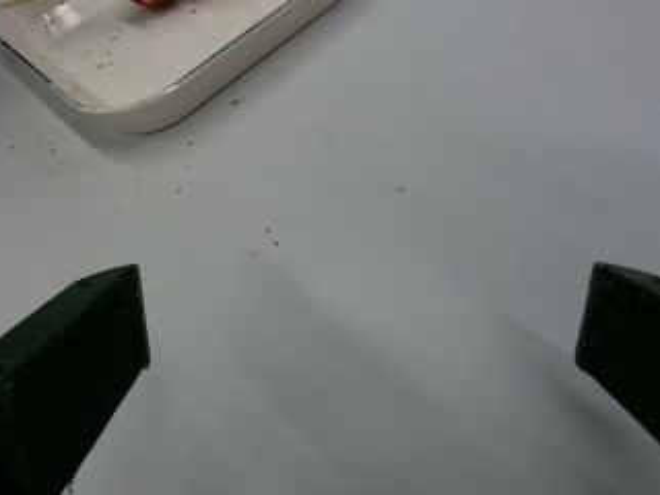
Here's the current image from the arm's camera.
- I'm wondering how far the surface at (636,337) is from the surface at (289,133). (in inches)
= 4.9
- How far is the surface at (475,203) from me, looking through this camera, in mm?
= 138
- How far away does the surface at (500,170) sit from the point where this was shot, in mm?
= 144
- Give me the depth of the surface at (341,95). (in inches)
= 6.8
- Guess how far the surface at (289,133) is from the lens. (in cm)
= 16.6
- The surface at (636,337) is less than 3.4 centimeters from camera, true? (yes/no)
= no
